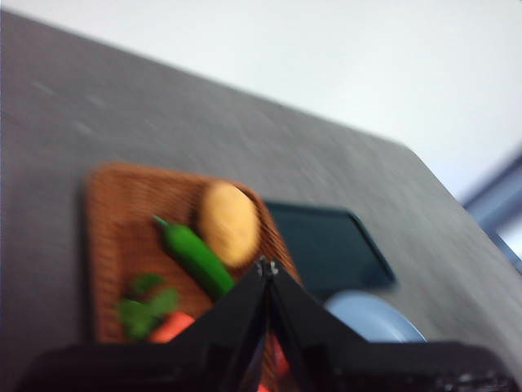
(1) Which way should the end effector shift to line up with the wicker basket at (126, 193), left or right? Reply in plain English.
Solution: Relative to the end effector, the wicker basket at (126, 193) falls on the left.
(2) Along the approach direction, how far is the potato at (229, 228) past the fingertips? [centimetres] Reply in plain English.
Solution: The forward offset of the potato at (229, 228) from the gripper's fingertips along the approach axis is 22 centimetres.
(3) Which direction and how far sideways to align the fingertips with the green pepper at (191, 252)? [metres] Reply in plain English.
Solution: Measured left/right from the fingertips, the green pepper at (191, 252) sits 0.07 metres left.
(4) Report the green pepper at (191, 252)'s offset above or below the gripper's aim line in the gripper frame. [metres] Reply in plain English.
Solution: The TCP, moving up or down in gripper coordinates to center on the green pepper at (191, 252), needs to go 0.11 metres down.
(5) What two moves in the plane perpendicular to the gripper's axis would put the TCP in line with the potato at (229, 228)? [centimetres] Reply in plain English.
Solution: The sideways and vertical offset from the gripper's axis to the potato at (229, 228) is 4 centimetres left and 9 centimetres down.
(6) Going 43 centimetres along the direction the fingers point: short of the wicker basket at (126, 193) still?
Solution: no
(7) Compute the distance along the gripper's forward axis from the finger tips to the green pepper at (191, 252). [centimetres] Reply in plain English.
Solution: Along the tool axis, the green pepper at (191, 252) sits beyond the tool tip by 21 centimetres.
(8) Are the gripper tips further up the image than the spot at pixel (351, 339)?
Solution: Yes.
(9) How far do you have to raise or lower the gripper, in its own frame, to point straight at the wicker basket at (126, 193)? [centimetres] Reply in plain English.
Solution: The up/down move of the end effector in its own frame that lines it up with the wicker basket at (126, 193) is 6 centimetres down.
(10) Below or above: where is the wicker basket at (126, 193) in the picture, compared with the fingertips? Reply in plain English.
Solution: The wicker basket at (126, 193) appears above the fingertips in the picture.
